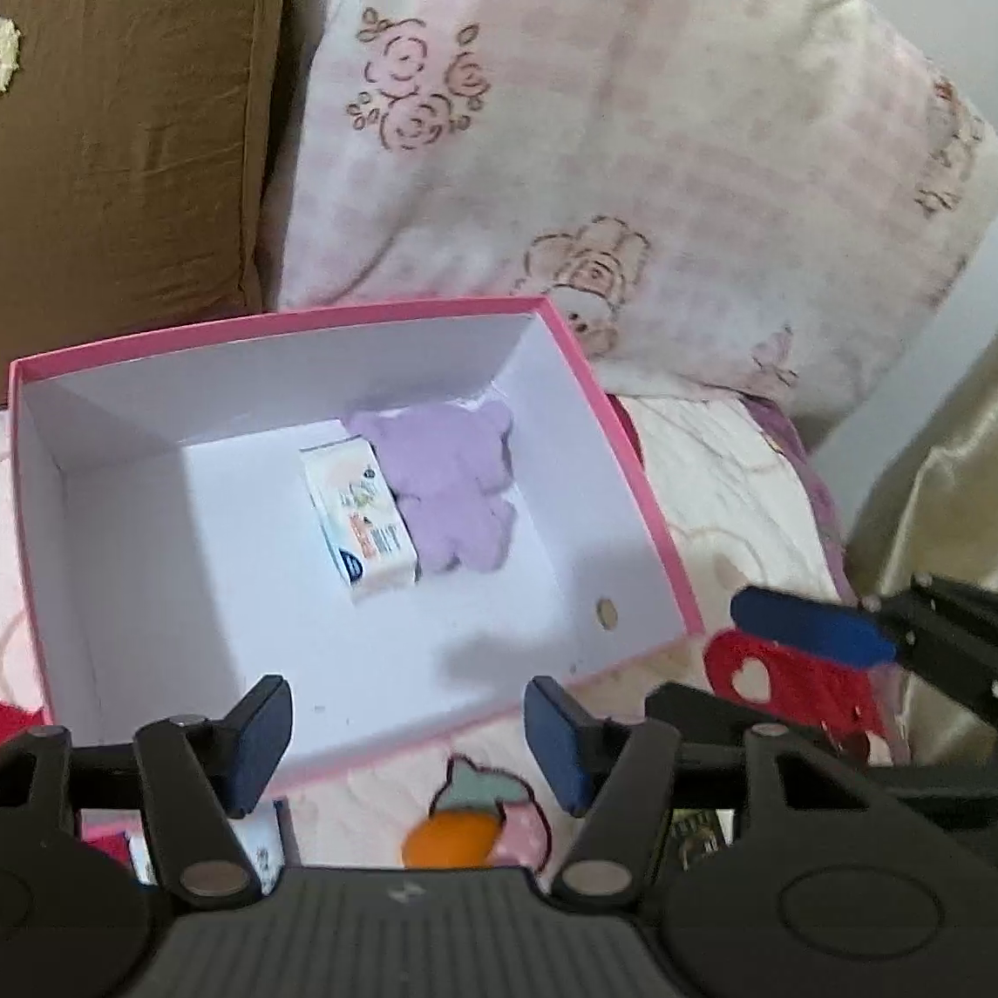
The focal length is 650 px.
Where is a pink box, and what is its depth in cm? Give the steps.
Location: (179, 576)
Edge pixels: (306, 311), (390, 751)
Size in pixels = √((390 - 306)² + (751 - 311)²) = 448 px
Physical size ≈ 22.8 cm
Distance = focal length × physical size / size in pixels = 650 × 22.8 / 448 = 33.1 cm
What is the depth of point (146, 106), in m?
0.23
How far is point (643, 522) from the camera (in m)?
0.31
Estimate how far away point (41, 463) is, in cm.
28.3
